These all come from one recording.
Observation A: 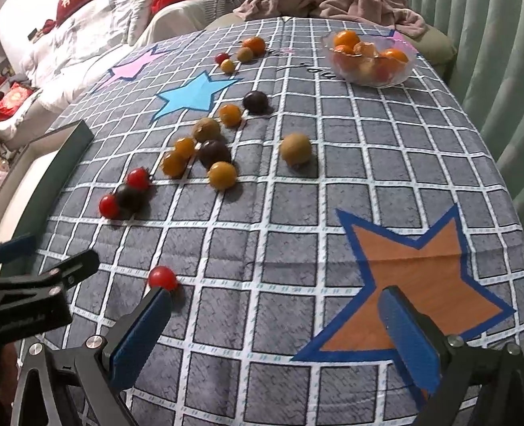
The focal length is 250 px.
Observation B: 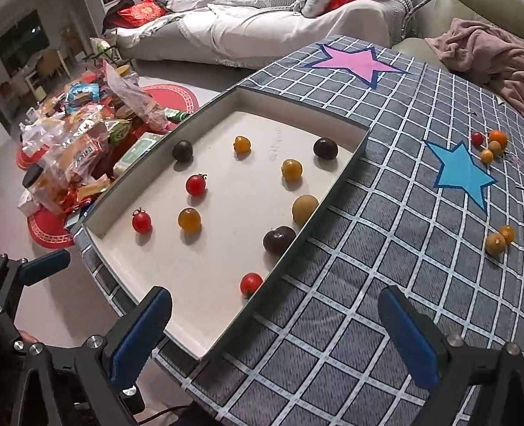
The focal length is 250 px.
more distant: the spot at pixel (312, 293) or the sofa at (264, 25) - The sofa at (264, 25)
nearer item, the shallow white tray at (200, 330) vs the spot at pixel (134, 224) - The shallow white tray at (200, 330)
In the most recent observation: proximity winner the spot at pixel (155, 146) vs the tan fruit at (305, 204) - The tan fruit at (305, 204)
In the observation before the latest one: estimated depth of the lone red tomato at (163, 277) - 142 mm
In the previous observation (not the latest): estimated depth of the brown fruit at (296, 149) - 180 mm
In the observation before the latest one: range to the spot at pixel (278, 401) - 104 mm
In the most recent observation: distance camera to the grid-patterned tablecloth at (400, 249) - 206 mm
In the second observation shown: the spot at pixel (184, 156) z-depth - 287 mm
